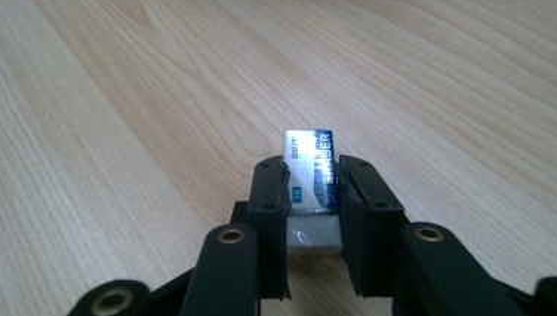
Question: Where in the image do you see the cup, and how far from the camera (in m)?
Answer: I can't find the cup in this picture.

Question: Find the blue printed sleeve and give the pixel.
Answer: column 311, row 183

